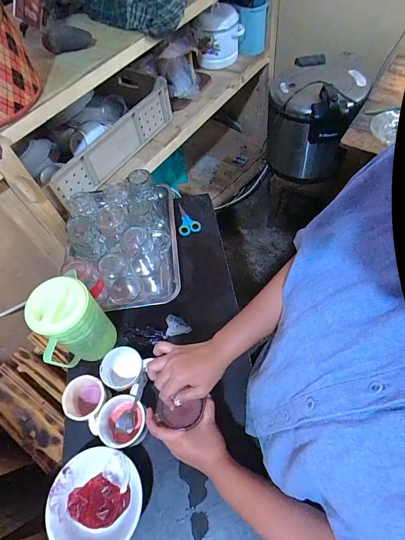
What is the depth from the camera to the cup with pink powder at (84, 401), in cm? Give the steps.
Opposite edges: (93, 376), (93, 435)
Real size across the line of sight ~ 11.4 cm
Size in pixels = 435 - 376 = 59 px
Focal length ~ 320 px
Depth = focal length * real size / size in pixels = 320 * 11.4 / 59 = 61.8 cm
